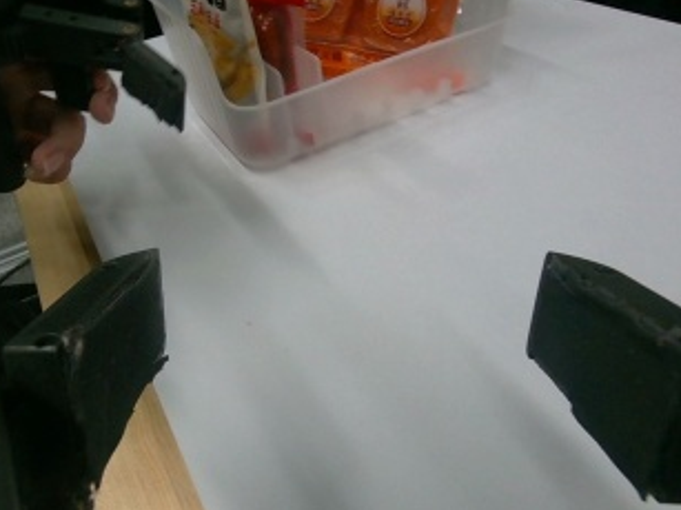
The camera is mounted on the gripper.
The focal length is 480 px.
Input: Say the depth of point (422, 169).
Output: That's 31.1 centimetres.
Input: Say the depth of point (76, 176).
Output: That's 33.2 centimetres.
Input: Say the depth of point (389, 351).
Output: That's 21.6 centimetres.
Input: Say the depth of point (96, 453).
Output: That's 6.1 centimetres.
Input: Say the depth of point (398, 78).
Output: That's 32.4 centimetres.
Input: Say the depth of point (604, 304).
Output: That's 7.5 centimetres.
